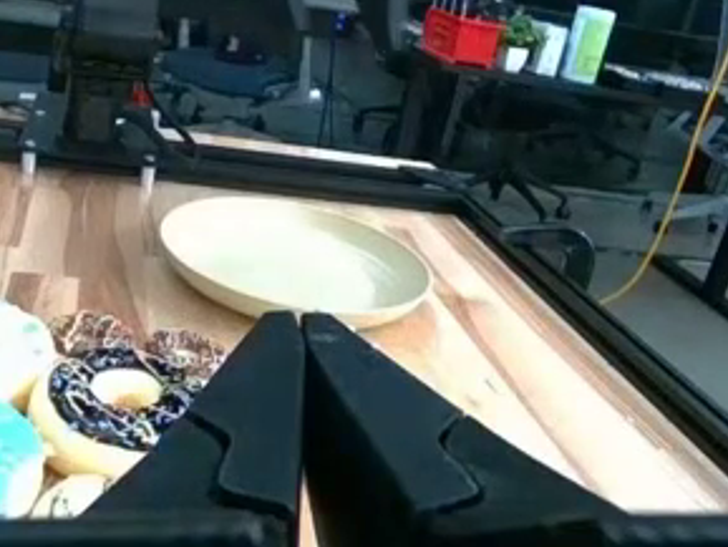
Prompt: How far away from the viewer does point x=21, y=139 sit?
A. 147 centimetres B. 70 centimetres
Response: B

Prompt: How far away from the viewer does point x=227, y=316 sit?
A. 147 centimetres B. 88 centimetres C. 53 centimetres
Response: C

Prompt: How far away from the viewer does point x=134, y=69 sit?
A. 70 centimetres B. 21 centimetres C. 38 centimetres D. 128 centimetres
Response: A

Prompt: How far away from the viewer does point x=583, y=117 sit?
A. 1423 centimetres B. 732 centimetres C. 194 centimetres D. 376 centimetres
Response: D

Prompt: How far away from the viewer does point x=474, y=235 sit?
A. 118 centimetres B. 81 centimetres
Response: B

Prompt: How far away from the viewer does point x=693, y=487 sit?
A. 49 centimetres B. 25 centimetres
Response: A

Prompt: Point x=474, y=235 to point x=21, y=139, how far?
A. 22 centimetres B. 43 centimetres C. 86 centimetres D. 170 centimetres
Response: B

